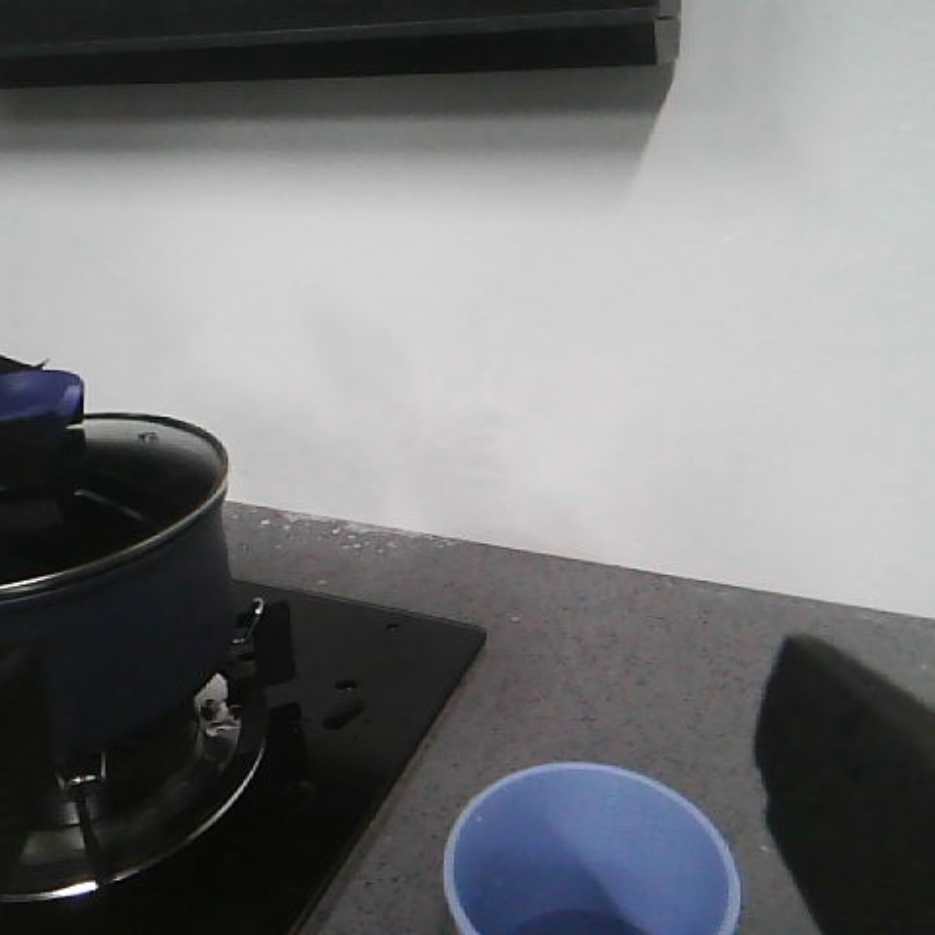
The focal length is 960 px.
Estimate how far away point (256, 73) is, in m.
0.510
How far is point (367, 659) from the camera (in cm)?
52.7
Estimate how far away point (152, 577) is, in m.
0.377
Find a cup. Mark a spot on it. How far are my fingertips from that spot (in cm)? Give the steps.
Where the fingertips would meet: pixel (431, 707), depth ≈ 11.7 cm
Cup: pixel (565, 848), depth ≈ 31.3 cm
Ahead = object depth − fingertip depth = 31.3 − 11.7 = 19.6 cm
Right of the fingertips ≈ 4.9 cm
Down from the fingertips ≈ 9.9 cm
Total distance = √(ahead² + right² + down²) = √(19.6² + 4.9² + 9.9²) = 22.5 cm
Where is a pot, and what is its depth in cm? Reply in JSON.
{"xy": [108, 573], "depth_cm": 35.9}
